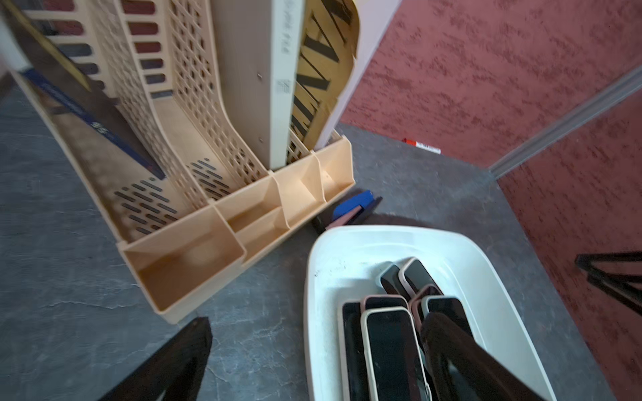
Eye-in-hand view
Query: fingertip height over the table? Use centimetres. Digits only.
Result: 22.5
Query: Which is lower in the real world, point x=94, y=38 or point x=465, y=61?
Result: point x=94, y=38
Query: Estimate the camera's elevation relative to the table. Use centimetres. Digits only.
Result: 32.4
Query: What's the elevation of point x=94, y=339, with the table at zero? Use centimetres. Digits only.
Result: 0.0
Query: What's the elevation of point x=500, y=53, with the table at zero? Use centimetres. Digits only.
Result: 25.0
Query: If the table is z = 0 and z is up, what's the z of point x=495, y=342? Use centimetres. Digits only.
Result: 1.9
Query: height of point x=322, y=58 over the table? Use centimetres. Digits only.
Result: 19.3
